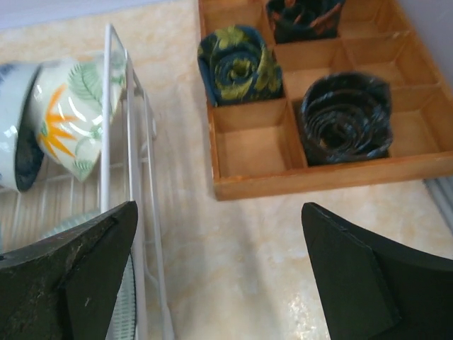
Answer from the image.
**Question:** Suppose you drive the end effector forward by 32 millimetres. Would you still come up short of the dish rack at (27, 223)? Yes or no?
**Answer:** yes

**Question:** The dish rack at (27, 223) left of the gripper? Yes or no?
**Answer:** yes

